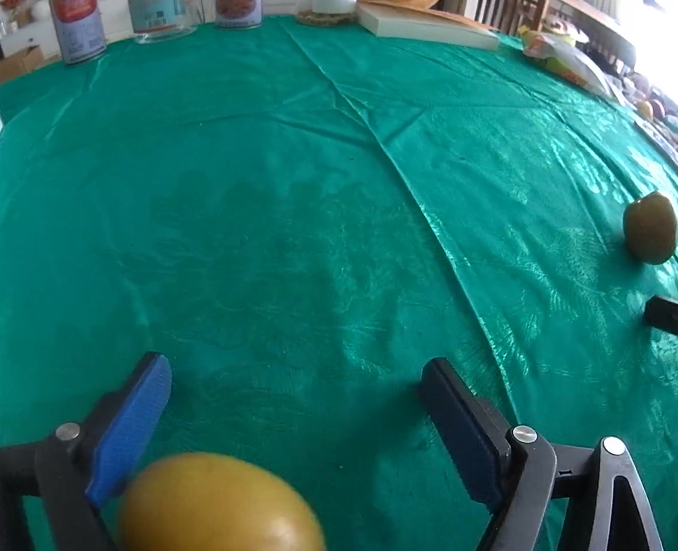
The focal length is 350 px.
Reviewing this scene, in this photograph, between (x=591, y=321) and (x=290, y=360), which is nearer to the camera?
(x=290, y=360)

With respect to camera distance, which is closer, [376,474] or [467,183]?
[376,474]

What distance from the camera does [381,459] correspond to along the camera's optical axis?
104mm

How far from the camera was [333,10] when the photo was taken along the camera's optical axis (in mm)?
358

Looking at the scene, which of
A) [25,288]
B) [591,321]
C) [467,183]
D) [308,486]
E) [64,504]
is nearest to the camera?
[64,504]

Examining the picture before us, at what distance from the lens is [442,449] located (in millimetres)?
107

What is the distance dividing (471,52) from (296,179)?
1.246 feet

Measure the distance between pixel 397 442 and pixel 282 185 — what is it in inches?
5.13

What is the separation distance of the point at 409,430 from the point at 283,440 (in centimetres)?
4.2

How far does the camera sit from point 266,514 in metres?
0.061

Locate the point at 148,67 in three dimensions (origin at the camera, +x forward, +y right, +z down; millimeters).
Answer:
(267, -183, -208)

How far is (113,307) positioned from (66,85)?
32.0 cm

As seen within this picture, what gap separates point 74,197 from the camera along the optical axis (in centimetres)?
15.5

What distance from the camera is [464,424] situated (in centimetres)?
8.3

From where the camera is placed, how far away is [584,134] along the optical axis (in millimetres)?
281

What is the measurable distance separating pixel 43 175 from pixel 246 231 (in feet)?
0.518

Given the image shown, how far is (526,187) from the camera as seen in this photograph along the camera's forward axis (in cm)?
20.2

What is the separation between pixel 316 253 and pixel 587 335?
13.8cm

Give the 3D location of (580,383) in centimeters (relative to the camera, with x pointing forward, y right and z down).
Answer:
(12.5, 10.9, 4.8)

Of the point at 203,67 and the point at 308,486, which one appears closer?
the point at 308,486

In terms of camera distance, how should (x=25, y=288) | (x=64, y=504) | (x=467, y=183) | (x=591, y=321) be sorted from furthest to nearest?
(x=467, y=183), (x=591, y=321), (x=25, y=288), (x=64, y=504)

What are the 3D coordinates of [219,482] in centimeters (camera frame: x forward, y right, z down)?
(6.4, -2.4, 4.5)

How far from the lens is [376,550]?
0.085 meters
